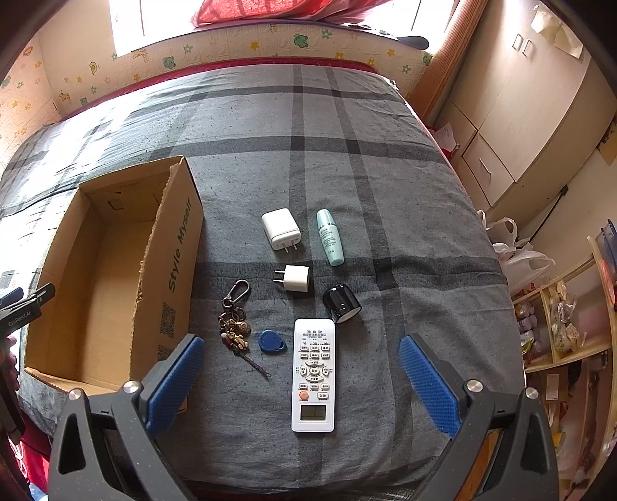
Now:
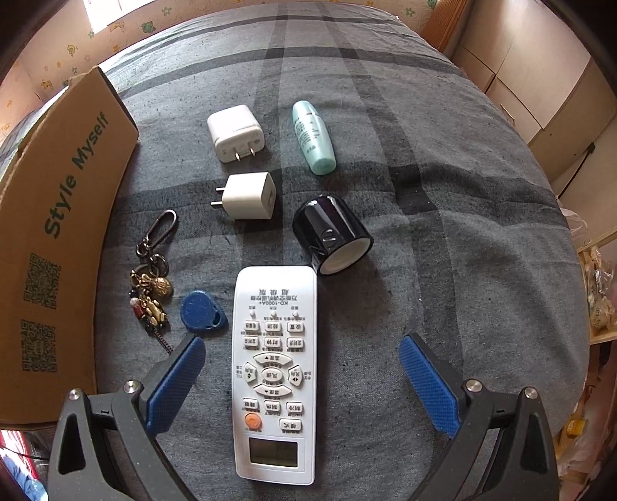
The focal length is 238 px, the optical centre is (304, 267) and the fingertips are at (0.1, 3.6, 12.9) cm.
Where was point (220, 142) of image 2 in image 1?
[276, 240]
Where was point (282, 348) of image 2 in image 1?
[319, 358]
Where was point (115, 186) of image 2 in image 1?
[195, 253]
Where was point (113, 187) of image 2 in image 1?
[194, 254]
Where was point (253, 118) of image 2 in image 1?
[294, 223]
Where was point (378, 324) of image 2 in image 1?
[363, 347]
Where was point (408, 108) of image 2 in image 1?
[391, 208]
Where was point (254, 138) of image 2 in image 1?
[295, 238]
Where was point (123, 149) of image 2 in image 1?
[198, 226]
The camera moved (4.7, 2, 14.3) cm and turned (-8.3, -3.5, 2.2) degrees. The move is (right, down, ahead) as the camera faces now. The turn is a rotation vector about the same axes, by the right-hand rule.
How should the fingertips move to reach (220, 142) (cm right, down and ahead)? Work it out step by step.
In image 1: (276, 240)
Lens distortion: too large to triangulate
Depth ≈ 16.3 cm
Right of the camera ≈ -6.7 cm
Down from the camera ≈ -9.9 cm
From the fingertips = (right, down, depth) - fingertips = (-6.7, -9.9, 16.3) - (0.1, 3.6, 12.9) = (-6.8, -13.5, 3.4) cm
Would the fingertips close on that exact spot? no
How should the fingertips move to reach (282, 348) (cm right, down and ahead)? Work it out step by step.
In image 1: (319, 358)
Lens distortion: small
With the camera's turn undone = (319, 358) rotated by (8.3, 3.5, -2.2) degrees = (335, 320)
Shift in x = 335 - 282 = 53 px
Pixels from centre = 335 - 304 = 31 px
Depth = (focal length · move right - pixels from centre · move ahead) / shift = (238 · 4.7 - 31 · 14.3) / 53 = (1118.6 - 443.3) / 53 = 675.3 / 53 = 12.7 cm
Right of the camera ≈ -1.2 cm
Down from the camera ≈ 4.6 cm
From the fingertips = (right, down, depth) - fingertips = (-1.2, 4.6, 12.7) - (0.1, 3.6, 12.9) = (-1.3, 1.0, -0.2) cm
Would the fingertips close on that exact spot? yes
